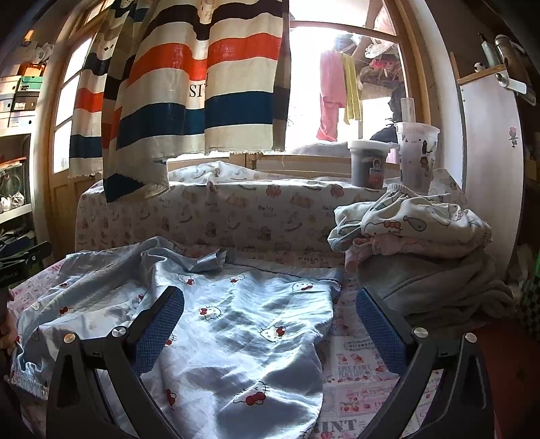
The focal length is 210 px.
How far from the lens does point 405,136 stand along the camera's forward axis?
356 mm

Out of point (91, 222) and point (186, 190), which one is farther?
point (91, 222)

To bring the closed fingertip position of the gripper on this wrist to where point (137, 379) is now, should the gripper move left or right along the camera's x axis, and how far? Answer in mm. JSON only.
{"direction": "left", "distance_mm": 41}

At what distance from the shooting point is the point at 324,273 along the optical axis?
33.9 cm

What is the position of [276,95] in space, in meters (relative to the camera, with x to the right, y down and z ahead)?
(0.012, -0.241, 0.326)

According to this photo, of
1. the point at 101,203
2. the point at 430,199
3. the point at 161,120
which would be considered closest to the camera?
the point at 430,199

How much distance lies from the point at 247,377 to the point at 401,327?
0.485 ft

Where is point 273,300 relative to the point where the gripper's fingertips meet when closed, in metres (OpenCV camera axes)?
(0.003, 0.062, 0.140)

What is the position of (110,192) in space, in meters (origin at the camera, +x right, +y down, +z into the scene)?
(-0.387, -0.084, 0.390)

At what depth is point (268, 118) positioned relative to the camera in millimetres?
343

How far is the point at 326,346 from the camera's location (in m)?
0.20

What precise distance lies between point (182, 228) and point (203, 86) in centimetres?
35.2

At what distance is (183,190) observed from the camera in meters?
0.45

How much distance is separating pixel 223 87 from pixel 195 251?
34.8cm

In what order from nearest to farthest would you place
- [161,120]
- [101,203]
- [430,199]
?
[430,199], [161,120], [101,203]

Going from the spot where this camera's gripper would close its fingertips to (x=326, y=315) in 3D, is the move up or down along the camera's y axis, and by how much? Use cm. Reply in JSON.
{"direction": "down", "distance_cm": 5.8}

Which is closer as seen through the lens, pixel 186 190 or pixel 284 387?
pixel 284 387

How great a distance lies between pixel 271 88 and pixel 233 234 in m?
0.32

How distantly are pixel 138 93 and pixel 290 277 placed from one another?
17.84 inches

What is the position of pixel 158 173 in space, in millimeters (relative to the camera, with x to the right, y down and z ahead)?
(-228, -111, 373)

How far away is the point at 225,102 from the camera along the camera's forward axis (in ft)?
1.10

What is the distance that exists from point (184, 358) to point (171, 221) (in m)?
0.37

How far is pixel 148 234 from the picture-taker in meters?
0.49

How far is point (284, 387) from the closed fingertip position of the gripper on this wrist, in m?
0.10

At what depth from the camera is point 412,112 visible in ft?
1.03

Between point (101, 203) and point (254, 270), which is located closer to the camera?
point (254, 270)

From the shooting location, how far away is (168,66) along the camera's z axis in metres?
0.27
